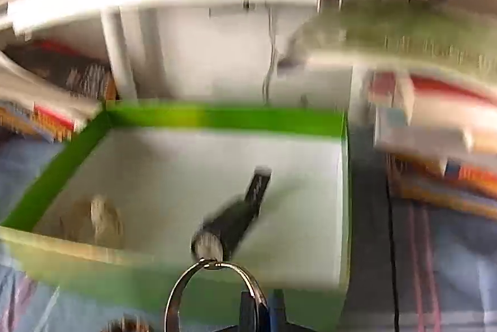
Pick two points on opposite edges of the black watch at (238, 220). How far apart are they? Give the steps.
Actual size: about 3.1 cm
Edges: (221, 208), (250, 228)
Size in the image = sqrt((250 - 221)^2 + (228 - 208)^2) = 35 px
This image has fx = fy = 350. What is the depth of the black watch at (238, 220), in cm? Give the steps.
Distance = focal length * actual size / size in the image = 350 * 3.1 / 35 = 31.0 cm
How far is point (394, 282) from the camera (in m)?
0.271
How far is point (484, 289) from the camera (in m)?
0.248
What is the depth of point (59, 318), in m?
0.250
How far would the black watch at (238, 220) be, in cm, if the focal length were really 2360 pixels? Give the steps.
Distance = focal length * actual size / size in the image = 2360 * 3.1 / 35 = 209.0 cm
